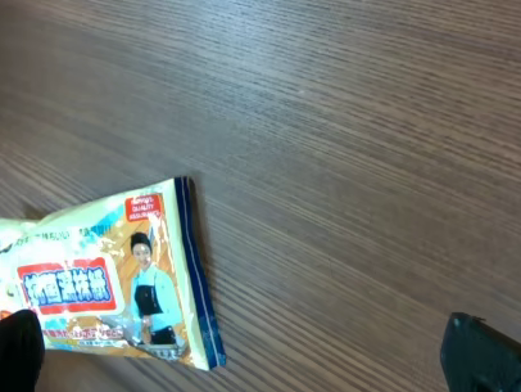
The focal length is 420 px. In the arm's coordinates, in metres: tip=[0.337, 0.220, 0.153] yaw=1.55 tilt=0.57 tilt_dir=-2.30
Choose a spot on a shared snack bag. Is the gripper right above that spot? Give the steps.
Shared snack bag: at (96, 265)
Going straight down, the gripper lands at: (366, 222)
Gap right in the image ~ -0.189 m
Gap up in the image ~ -0.045 m
Image right, in the arm's axes = (cos(yaw), sin(yaw)) = (cos(1.55), sin(1.55)) = (0.021, 1.000)
Image up, in the arm's axes = (-sin(yaw), cos(yaw)) = (-1.000, 0.021)
Move = gap right * image right + gap up * image up = -0.189 * (0.021, 1.000) + (-0.045) * (-1.000, 0.021) = (0.041, -0.190) m
Target = tip + move = (0.337, 0.220) + (0.041, -0.190) = (0.378, 0.030) m
Length of the move = sqrt(0.041**2 + (-0.190)**2) = 0.194 m
Lined up (within 0.02 m)? 0.194 >= 0.02, so no
